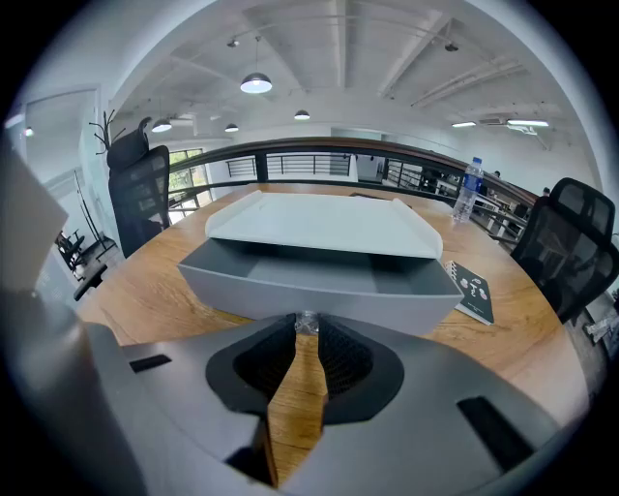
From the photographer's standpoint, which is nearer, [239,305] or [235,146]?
[239,305]

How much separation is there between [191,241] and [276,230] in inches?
9.25

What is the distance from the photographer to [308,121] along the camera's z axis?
441.8 cm

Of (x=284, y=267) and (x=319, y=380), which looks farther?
(x=284, y=267)

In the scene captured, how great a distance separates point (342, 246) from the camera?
13.3 cm

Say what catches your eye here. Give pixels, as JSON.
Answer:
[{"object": "drawer", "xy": [310, 286]}, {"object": "small clear knob", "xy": [306, 323]}]

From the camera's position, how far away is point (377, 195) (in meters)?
0.535

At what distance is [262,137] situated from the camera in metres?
5.022

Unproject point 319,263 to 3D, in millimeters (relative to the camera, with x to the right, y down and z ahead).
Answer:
(12, 23, 186)

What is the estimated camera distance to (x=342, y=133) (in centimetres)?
453.2

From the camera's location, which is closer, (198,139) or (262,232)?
(262,232)

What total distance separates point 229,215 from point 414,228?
0.739ft

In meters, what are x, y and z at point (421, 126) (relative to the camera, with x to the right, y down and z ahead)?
(4.003, -4.276, 3.624)

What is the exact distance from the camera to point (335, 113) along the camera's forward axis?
408.4 centimetres

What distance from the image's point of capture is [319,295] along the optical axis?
0.104 meters

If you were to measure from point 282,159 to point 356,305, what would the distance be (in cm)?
672.6

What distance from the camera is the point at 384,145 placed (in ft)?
1.944

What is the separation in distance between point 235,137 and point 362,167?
5589 millimetres
